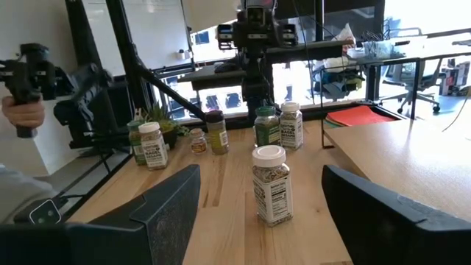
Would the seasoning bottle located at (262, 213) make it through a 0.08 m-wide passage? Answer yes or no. yes
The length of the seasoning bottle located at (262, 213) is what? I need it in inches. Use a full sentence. Based on the photo, the length of the seasoning bottle located at (262, 213) is estimated at 4.5 in.
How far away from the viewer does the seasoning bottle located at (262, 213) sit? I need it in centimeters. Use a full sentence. Measured from the camera, the seasoning bottle located at (262, 213) is 34.7 cm away.
